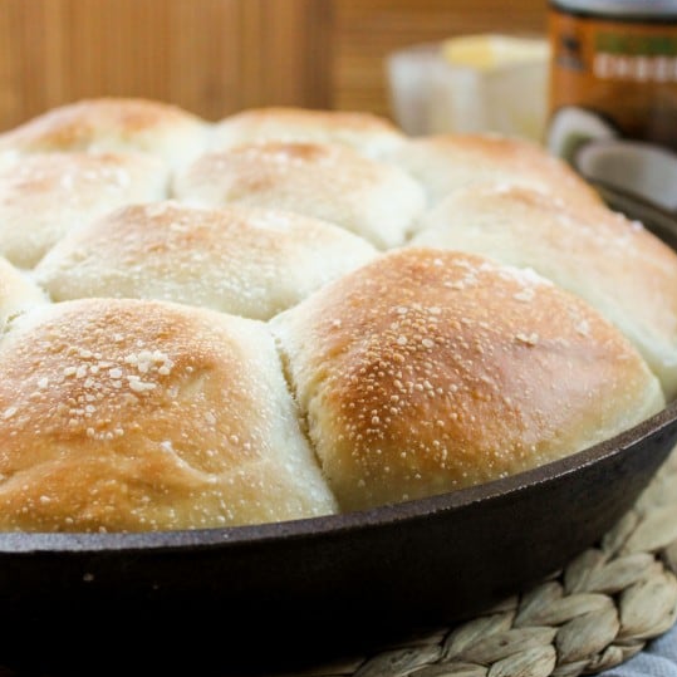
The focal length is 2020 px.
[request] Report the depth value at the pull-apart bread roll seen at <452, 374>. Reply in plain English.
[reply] The distance between the lens and the pull-apart bread roll seen at <452, 374> is 428 millimeters.
